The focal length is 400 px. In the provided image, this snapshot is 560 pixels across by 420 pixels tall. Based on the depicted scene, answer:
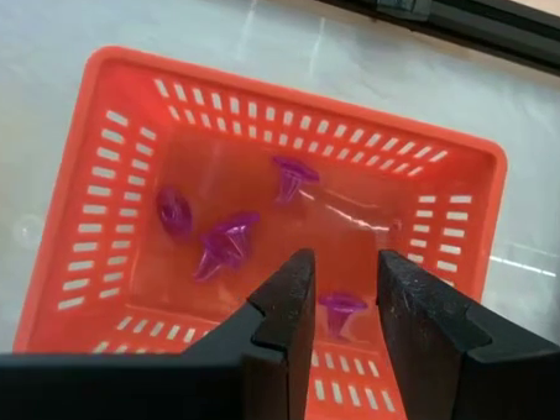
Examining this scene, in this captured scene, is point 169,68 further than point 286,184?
No

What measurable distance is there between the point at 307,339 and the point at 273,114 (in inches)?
3.98

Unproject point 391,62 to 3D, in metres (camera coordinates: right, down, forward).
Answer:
(0.058, -0.076, 0.202)

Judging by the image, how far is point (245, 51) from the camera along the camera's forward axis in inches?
7.86

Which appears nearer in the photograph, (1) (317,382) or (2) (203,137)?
(1) (317,382)

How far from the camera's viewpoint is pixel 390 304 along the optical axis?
0.093 metres

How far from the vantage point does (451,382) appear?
6.4cm

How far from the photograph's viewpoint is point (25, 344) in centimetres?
13.7

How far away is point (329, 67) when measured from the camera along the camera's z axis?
0.201 meters

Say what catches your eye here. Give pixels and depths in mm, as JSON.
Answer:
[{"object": "orange-red basket", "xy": [109, 145], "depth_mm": 154}]

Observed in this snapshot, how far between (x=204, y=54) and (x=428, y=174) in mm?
121

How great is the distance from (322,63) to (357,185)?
0.065 meters

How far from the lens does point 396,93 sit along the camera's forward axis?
0.662 feet

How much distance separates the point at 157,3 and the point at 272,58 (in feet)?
0.199

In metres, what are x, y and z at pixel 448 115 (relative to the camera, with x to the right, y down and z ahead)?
(0.088, -0.050, 0.203)

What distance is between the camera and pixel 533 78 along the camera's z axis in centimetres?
20.4

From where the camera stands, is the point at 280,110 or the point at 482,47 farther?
the point at 482,47

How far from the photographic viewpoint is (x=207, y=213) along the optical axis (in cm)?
19.3
